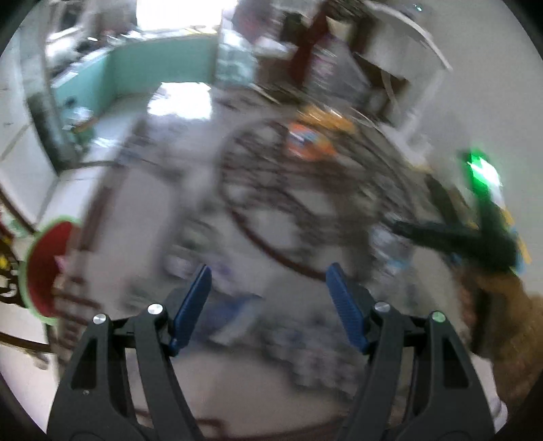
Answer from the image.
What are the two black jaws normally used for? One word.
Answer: Gripping
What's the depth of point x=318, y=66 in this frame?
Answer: Approx. 44.6 centimetres
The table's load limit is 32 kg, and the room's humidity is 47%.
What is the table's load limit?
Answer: 32 kg
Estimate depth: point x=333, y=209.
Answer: Approx. 35.3 centimetres
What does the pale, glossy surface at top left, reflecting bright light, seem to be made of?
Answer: Possibly smooth tile or stone
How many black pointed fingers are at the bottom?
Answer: There are two black pointed fingers.
